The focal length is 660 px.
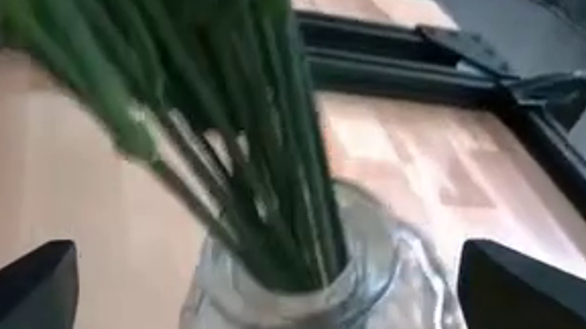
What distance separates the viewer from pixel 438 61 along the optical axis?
1.615 feet

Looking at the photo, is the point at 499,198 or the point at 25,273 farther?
the point at 499,198

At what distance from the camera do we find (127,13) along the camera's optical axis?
0.076 meters

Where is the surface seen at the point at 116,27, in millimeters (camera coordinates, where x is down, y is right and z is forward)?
(-16, -21, 77)

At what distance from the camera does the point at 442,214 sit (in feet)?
1.206

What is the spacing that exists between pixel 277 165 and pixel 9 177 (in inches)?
8.85

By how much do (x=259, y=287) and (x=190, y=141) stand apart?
30 mm

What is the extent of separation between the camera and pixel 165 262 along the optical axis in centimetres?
27.5

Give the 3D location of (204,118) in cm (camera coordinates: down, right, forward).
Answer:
(-0.6, -1.2, 8.8)

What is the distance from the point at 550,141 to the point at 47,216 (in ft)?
1.036

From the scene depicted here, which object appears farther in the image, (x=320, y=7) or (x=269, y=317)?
(x=320, y=7)

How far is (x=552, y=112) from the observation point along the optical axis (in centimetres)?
46.5

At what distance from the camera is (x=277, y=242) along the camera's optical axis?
102mm

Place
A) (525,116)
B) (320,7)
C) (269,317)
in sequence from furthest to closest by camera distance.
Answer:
(320,7) → (525,116) → (269,317)

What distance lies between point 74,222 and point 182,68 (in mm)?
211

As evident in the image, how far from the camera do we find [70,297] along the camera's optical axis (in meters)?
0.099

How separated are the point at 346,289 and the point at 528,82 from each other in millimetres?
398

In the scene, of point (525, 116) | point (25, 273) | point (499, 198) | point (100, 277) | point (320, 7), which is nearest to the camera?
point (25, 273)

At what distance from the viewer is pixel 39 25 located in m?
0.069

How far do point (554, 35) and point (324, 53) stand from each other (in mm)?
2876

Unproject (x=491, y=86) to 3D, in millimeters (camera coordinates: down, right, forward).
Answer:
(-54, 135, 472)

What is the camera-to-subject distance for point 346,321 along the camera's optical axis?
0.361ft

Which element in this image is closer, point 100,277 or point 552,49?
point 100,277
